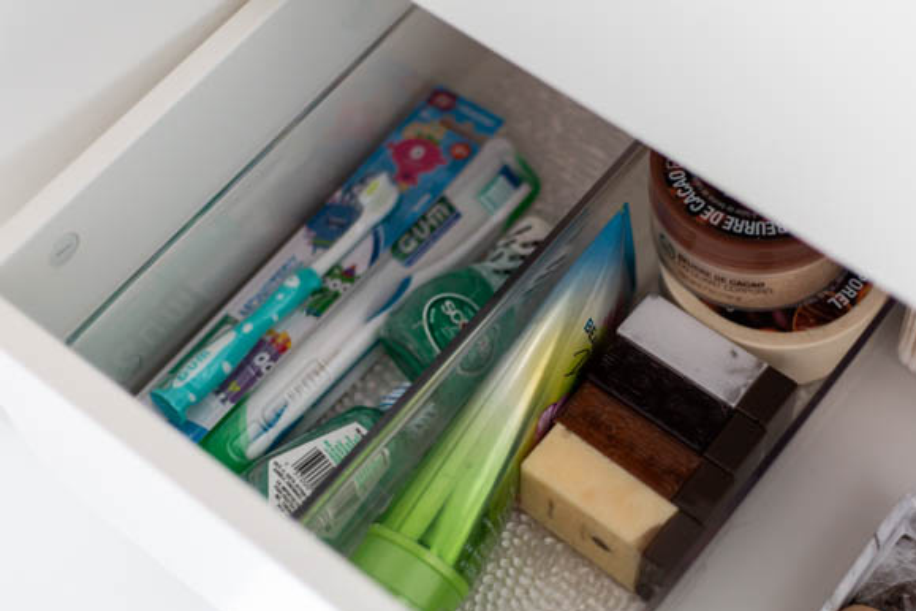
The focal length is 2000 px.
camera to the toothbrush at (347, 333) distance pls
Tell me briefly. -> About 0.718 m.
Next, the distance between the toothbrush at (347, 333) and the surface at (176, 105). Tell me briefly. -> 0.115 m or so.
What's the depth of the surface at (280, 225) in this frame? Answer in a sentence. -> The surface at (280, 225) sits about 0.730 m away.
If I'm looking through this camera, how far away is the surface at (176, 105)? Tell me briefly. -> Roughly 0.641 m from the viewpoint.
